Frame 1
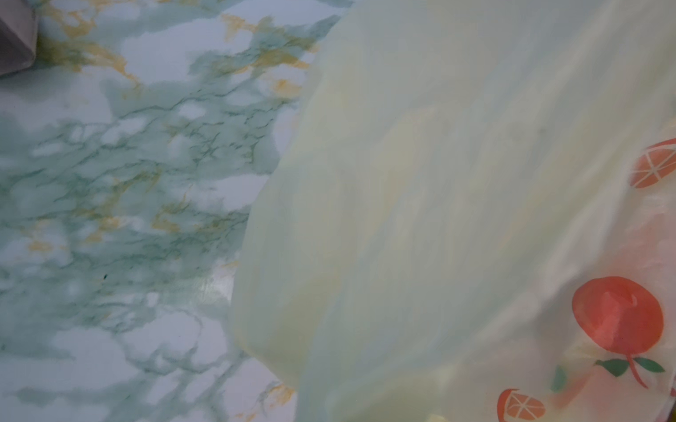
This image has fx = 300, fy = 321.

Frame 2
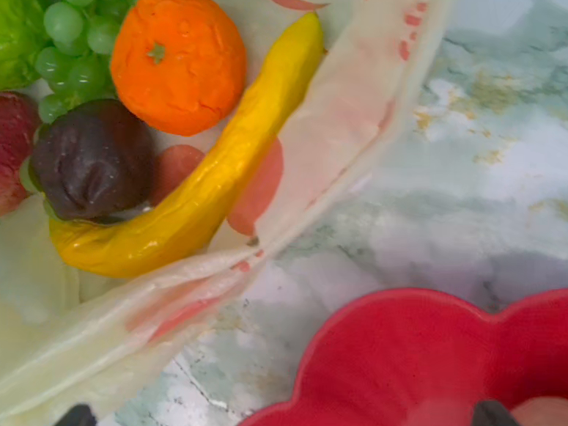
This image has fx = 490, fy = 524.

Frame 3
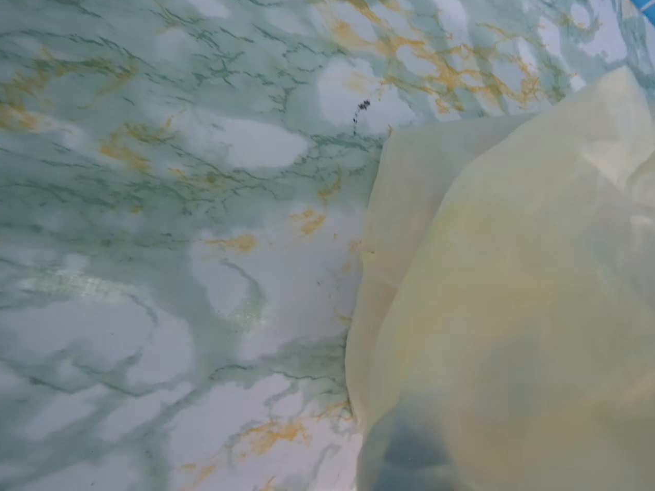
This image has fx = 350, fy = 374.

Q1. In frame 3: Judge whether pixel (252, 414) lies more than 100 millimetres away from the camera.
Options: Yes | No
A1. Yes

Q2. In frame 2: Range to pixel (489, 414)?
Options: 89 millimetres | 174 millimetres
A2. 89 millimetres

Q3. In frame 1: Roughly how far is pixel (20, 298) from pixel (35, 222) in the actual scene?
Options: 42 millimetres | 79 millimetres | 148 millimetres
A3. 42 millimetres

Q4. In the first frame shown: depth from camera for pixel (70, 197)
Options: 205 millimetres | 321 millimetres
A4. 205 millimetres

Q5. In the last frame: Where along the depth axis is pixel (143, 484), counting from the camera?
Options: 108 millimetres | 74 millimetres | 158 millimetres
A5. 158 millimetres

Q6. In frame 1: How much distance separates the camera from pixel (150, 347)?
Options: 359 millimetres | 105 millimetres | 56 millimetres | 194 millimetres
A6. 194 millimetres

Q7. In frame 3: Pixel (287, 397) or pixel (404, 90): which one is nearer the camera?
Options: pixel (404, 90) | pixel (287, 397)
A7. pixel (287, 397)

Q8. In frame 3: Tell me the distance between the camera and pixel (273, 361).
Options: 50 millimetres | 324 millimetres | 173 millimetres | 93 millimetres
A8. 173 millimetres

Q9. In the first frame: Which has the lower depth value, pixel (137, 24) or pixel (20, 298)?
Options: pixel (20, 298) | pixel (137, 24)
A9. pixel (20, 298)

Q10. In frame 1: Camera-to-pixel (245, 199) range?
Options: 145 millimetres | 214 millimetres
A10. 214 millimetres

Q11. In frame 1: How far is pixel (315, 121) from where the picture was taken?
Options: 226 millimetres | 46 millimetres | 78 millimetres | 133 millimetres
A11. 226 millimetres

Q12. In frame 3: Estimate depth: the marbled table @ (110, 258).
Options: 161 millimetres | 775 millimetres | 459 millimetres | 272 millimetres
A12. 161 millimetres

